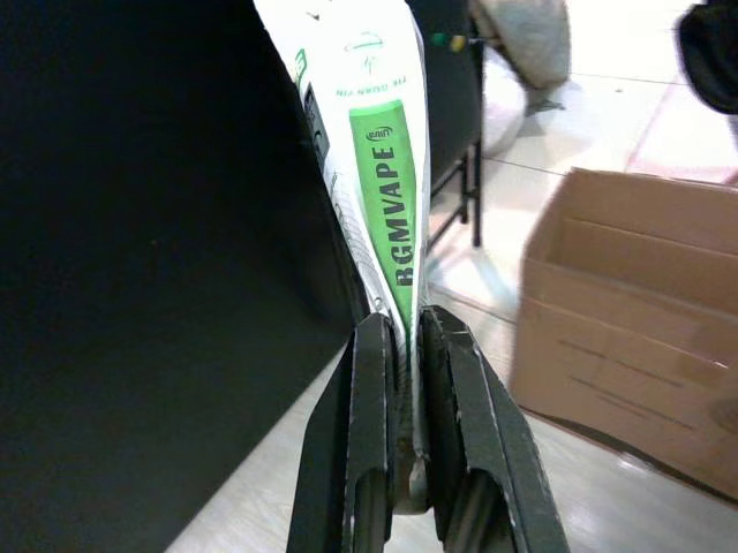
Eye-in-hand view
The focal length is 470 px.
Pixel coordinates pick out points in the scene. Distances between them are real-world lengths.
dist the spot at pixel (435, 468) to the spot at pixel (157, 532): 851mm
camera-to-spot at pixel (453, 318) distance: 97mm
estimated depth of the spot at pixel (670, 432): 636mm
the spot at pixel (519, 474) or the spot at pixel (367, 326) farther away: The spot at pixel (367, 326)
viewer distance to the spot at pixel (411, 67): 122mm
